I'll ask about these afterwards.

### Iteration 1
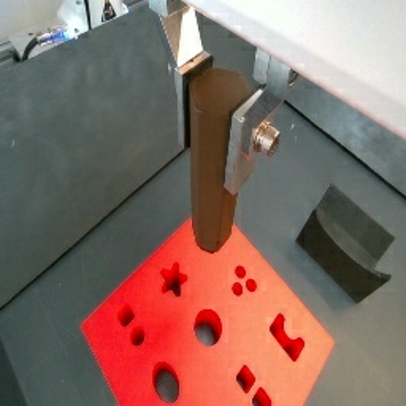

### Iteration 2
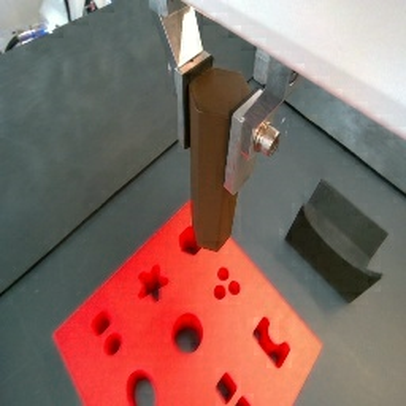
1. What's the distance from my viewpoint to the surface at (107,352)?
0.285 m
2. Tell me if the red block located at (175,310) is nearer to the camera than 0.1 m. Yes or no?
no
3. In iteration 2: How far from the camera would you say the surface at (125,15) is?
0.420 m
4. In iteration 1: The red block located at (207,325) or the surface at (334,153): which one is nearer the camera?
the red block located at (207,325)
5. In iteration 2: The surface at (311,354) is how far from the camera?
0.294 m
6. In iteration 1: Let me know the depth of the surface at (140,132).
0.450 m
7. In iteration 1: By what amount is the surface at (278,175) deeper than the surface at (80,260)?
0.110 m
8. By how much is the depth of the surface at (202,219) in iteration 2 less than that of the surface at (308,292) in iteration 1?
0.221 m
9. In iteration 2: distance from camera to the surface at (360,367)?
0.337 m
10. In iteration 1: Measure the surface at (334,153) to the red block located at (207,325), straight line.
0.404 m
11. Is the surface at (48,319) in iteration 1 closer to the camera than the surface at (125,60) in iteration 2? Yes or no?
yes
